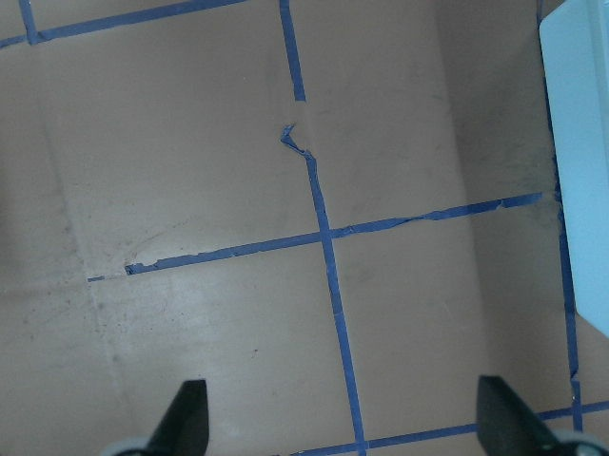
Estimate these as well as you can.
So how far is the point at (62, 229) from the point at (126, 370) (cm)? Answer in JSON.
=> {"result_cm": 16.4}
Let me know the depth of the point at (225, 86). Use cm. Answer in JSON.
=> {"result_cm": 42.6}
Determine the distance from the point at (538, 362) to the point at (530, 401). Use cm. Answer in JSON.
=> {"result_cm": 4.6}
